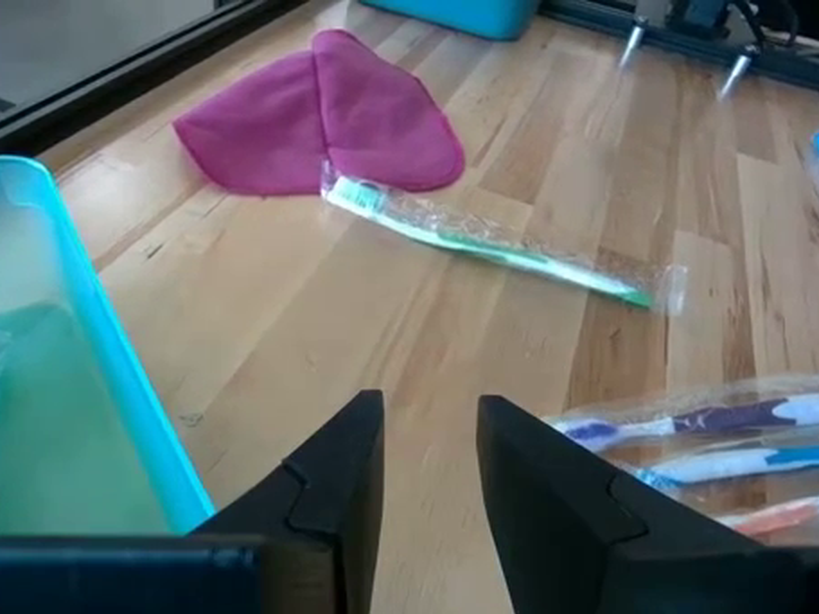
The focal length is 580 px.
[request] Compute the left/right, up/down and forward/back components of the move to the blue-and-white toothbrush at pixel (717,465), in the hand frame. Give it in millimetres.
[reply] right 130 millimetres, down 80 millimetres, forward 109 millimetres
